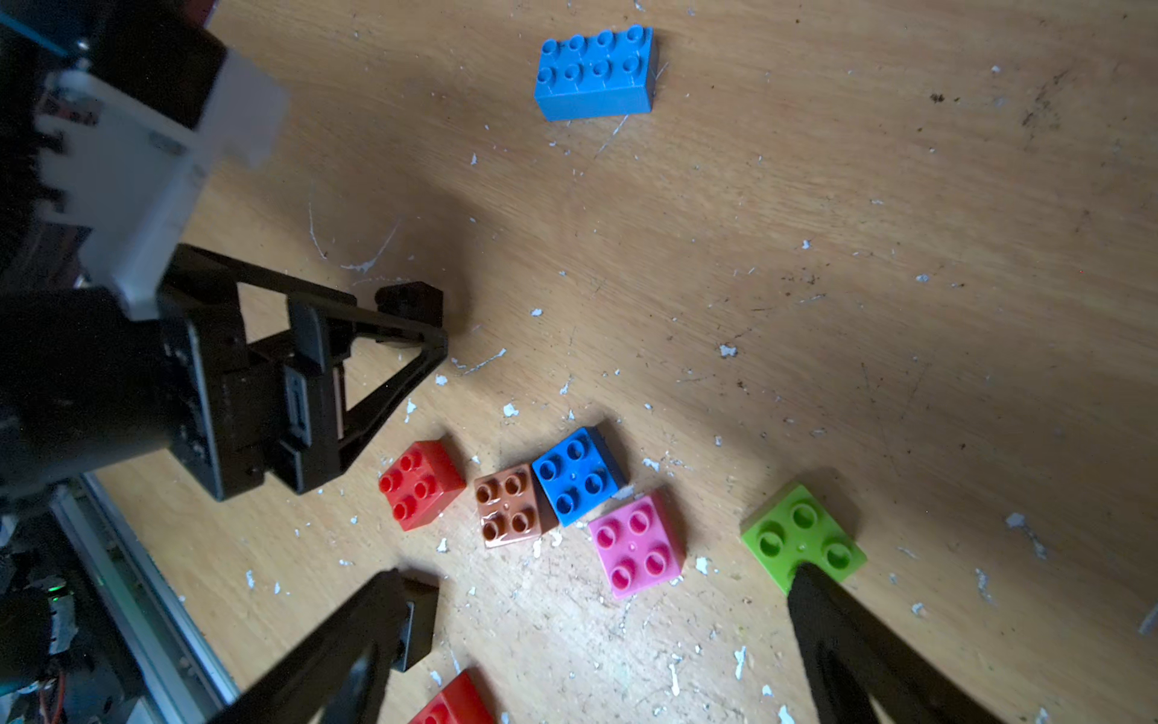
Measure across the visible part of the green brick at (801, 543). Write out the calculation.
Actual size: about 3.1 cm
Opposite edges: (767, 572), (833, 518)
Size in pixels = sqrt((833 - 767)^2 + (572 - 518)^2) = 85 px
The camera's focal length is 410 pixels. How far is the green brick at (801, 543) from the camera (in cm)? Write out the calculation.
Depth = focal length * actual size / size in pixels = 410 * 3.1 / 85 = 15.0 cm
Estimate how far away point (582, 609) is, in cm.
19.5
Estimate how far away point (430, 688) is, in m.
0.214
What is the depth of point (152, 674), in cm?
28.2
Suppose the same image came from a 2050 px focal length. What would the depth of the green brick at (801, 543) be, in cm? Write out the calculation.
Depth = focal length * actual size / size in pixels = 2050 * 3.1 / 85 = 74.8 cm
